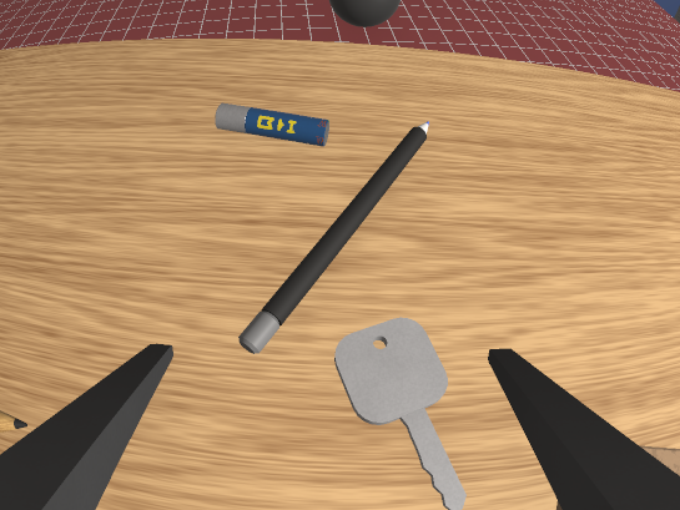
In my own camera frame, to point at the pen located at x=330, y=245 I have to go up.
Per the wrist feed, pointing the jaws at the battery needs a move up.
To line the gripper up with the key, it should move 19 millimeters right and 7 millimeters down.
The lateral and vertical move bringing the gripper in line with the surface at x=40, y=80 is 153 millimeters left and 89 millimeters up.
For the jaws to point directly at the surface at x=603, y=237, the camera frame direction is up.
